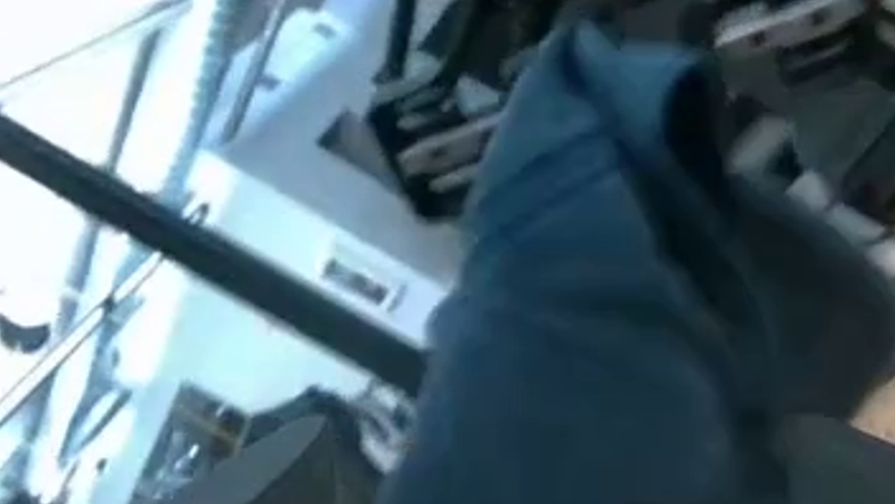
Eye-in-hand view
Can you tell how far the cloth at x=575, y=357 is from the camera (cm)? No need to be exact. Answer: 19 cm
